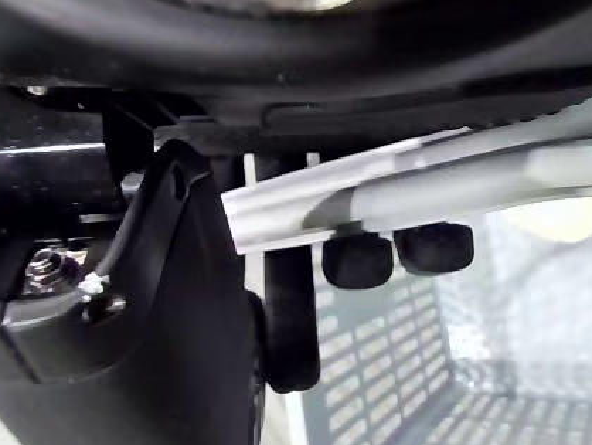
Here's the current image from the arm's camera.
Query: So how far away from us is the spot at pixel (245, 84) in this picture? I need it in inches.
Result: The spot at pixel (245, 84) sits about 2.0 inches away.
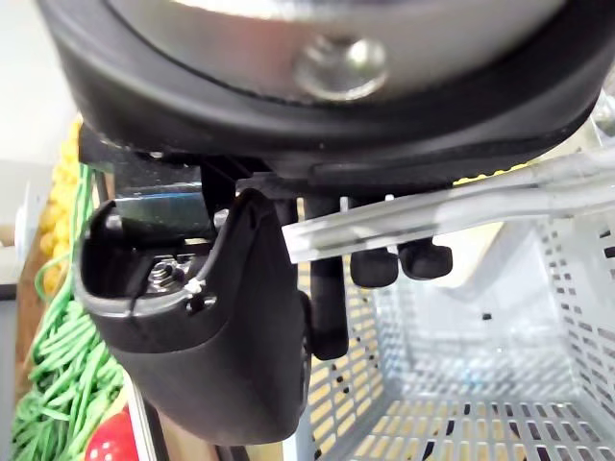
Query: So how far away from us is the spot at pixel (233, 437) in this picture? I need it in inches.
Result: The spot at pixel (233, 437) sits about 2.9 inches away.
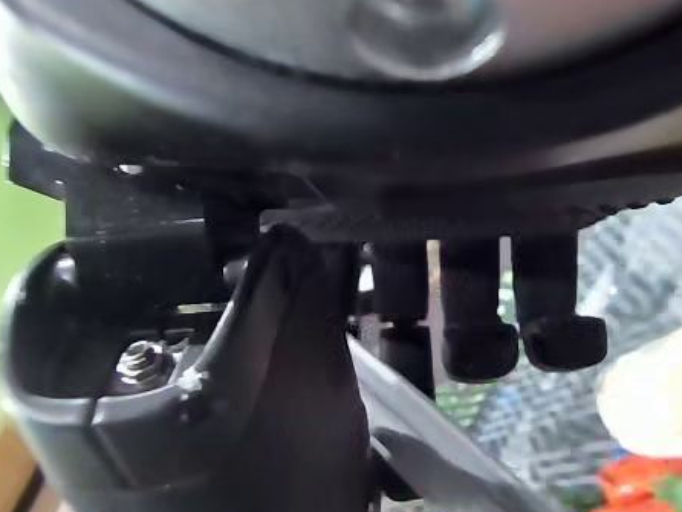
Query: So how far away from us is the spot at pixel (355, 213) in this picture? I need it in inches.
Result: The spot at pixel (355, 213) sits about 2.7 inches away.
